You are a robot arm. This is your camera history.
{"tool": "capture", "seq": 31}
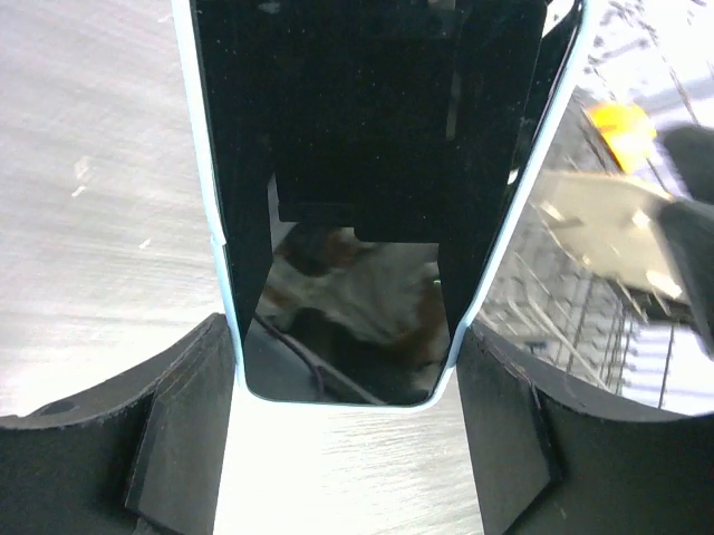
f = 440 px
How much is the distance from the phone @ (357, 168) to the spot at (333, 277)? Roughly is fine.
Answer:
0.03 meters.
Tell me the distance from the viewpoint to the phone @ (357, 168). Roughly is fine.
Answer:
0.10 meters.
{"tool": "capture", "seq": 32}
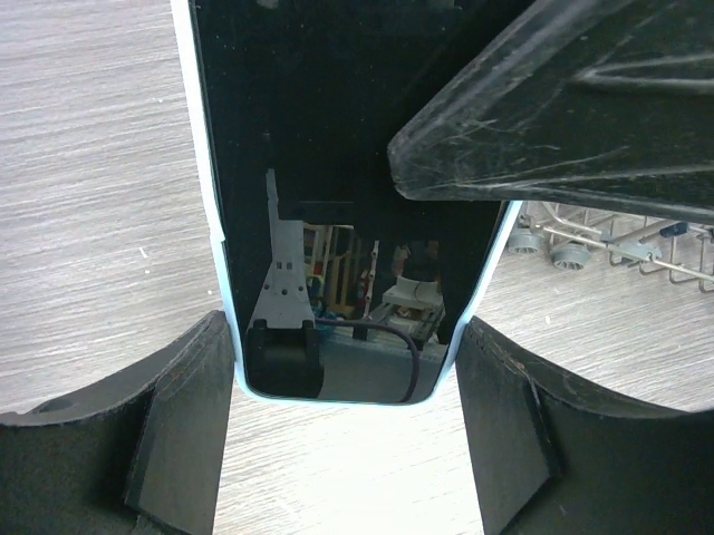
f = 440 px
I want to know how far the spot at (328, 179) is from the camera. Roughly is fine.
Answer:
0.10 meters.
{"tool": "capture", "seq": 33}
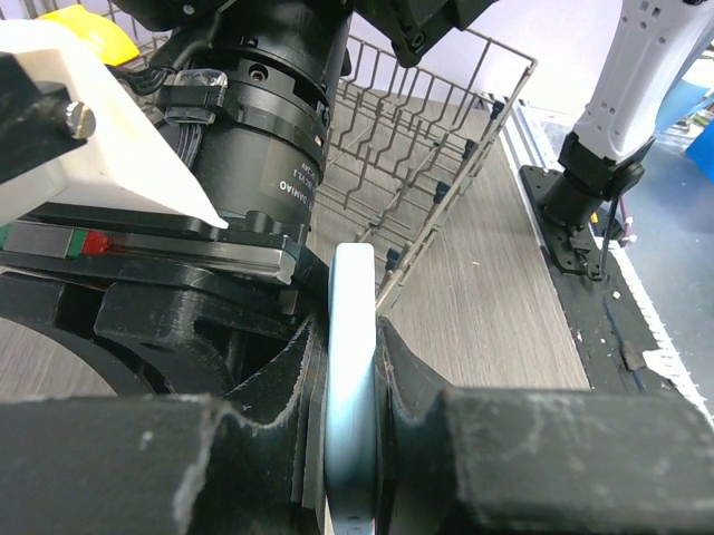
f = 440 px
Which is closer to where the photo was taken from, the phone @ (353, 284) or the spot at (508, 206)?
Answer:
The phone @ (353, 284).
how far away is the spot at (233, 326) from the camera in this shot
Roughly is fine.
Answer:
0.11 meters.
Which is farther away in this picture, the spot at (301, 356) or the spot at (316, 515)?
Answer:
The spot at (301, 356).
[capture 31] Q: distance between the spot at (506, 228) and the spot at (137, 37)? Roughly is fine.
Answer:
0.35 meters.
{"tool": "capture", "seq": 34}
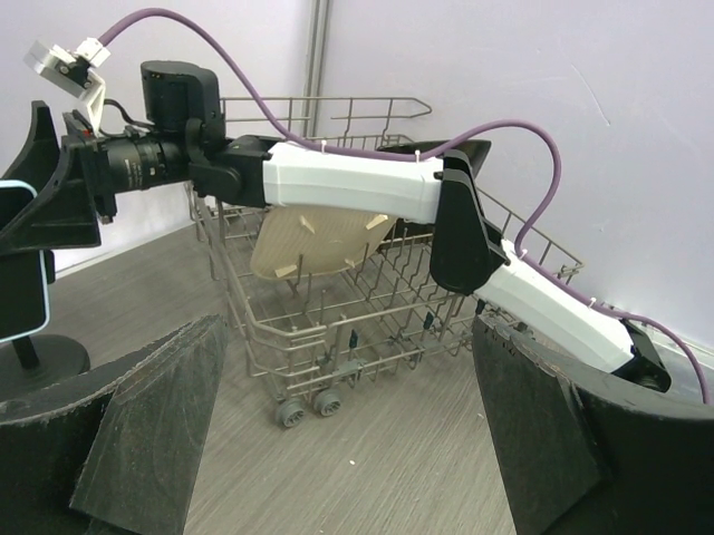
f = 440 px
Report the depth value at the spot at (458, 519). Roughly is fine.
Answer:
0.45 meters.
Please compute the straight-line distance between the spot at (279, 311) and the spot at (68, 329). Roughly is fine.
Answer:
0.27 meters.
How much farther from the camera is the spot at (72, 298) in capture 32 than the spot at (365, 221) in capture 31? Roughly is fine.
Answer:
0.25 meters.
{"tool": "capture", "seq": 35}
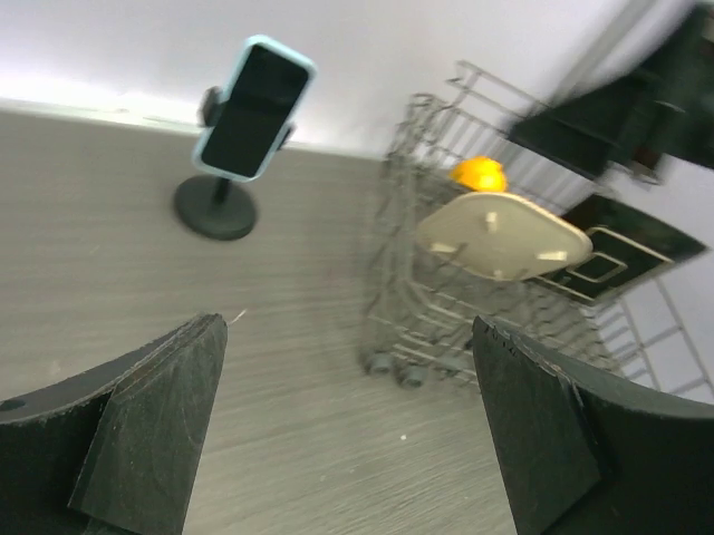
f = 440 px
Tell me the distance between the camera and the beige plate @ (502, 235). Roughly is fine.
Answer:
0.55 meters.
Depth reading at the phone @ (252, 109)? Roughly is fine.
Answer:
0.44 meters.
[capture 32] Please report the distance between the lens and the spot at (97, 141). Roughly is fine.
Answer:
0.39 meters.
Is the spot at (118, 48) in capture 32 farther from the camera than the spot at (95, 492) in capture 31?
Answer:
Yes.
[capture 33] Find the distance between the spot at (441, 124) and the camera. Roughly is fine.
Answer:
0.69 meters.
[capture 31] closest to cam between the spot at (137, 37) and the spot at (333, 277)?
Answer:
The spot at (333, 277).
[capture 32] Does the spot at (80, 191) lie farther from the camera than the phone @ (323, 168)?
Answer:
Yes.
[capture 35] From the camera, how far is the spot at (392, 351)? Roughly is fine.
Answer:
0.57 meters.
